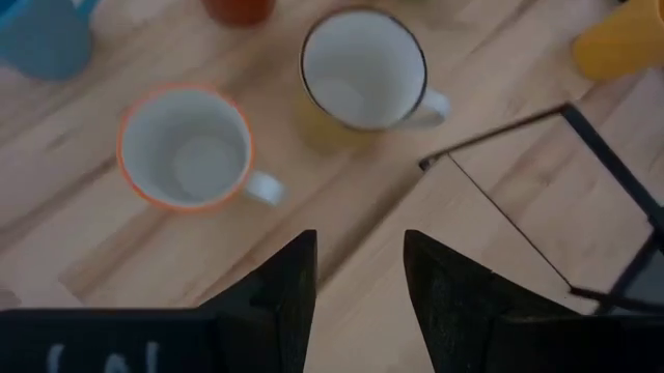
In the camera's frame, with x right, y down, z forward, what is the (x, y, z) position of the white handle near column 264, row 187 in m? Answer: -0.050, -0.002, 0.239
